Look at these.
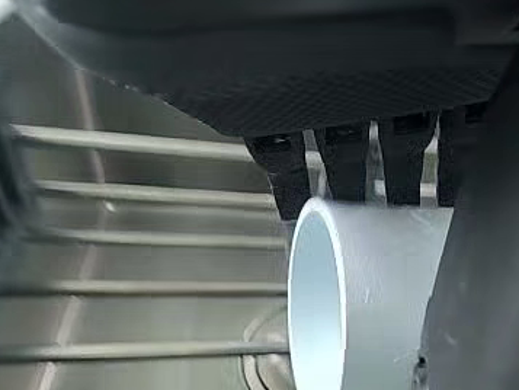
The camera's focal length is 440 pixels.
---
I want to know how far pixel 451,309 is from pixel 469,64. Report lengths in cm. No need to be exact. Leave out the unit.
4
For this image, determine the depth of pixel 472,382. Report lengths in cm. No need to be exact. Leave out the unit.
6
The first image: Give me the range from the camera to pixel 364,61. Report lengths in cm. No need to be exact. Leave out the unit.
6
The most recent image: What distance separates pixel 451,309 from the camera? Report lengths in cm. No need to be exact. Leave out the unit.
7
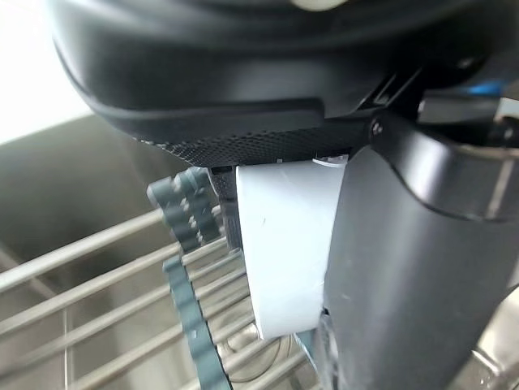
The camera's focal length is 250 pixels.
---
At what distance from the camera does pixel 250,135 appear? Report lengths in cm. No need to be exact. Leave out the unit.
6
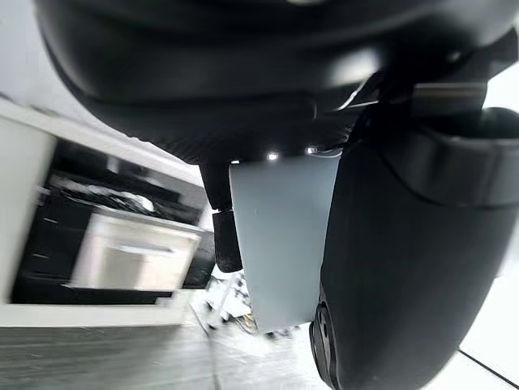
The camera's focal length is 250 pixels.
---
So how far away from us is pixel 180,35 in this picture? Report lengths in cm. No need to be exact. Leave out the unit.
5
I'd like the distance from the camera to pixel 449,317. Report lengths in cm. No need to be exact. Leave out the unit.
6
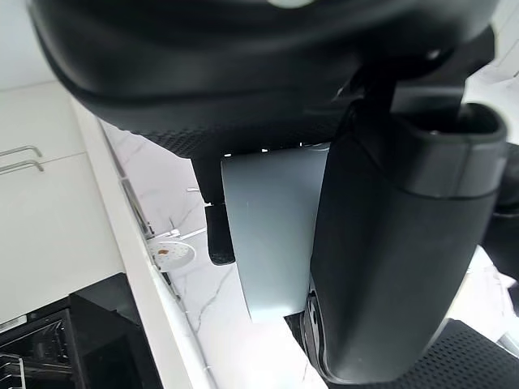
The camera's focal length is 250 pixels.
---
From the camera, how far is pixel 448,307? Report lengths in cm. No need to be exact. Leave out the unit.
6
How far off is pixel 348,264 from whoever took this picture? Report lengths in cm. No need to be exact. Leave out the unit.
7
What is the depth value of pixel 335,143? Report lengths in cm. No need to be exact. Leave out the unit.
7
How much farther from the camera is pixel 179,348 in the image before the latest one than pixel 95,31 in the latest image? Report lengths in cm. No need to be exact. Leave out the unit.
98
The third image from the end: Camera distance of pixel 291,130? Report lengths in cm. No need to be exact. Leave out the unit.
6
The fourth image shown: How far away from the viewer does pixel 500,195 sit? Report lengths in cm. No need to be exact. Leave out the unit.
7
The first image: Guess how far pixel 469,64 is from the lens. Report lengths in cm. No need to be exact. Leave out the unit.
6
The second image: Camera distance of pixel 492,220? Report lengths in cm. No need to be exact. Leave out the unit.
4
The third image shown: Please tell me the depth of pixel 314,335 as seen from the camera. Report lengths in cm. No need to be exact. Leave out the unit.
9
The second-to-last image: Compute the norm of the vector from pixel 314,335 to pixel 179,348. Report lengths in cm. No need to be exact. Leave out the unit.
114
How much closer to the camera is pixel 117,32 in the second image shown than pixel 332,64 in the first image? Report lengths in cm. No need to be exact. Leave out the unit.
2
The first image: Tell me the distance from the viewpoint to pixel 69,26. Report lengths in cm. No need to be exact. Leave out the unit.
6
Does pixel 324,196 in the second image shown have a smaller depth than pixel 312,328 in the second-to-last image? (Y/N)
Y
